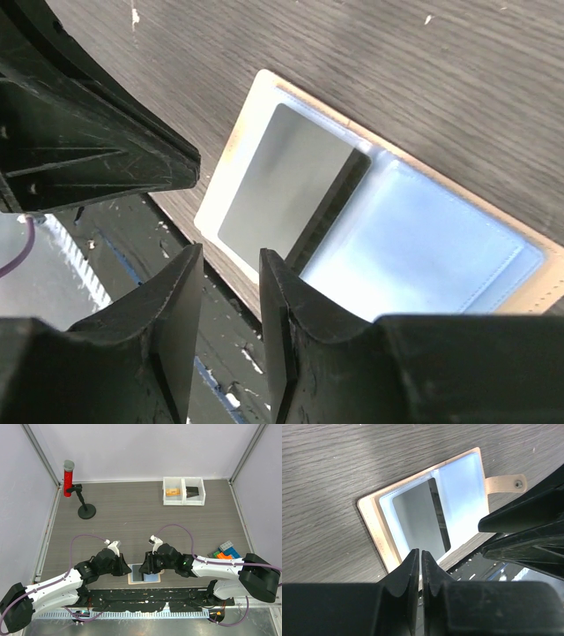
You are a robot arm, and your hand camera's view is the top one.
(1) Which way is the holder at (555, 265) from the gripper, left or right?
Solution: Right.
